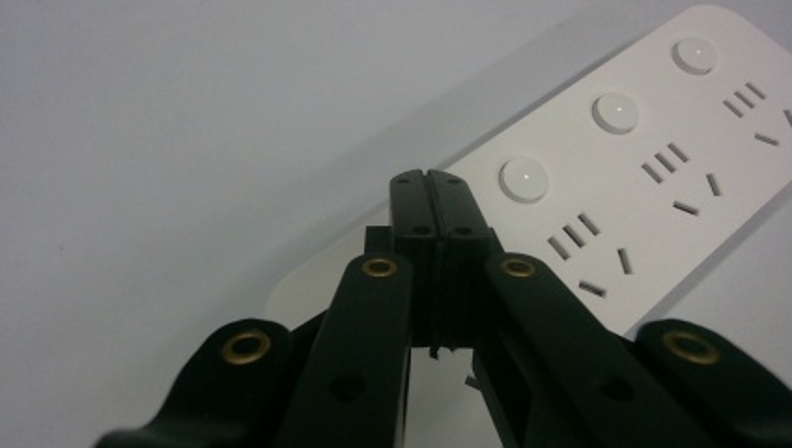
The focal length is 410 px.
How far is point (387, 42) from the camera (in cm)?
18.3
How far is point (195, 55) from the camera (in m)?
0.176
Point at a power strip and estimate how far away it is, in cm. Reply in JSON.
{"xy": [624, 178], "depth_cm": 12.6}
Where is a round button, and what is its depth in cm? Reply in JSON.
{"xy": [523, 174], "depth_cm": 12.3}
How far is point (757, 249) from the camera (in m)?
0.154
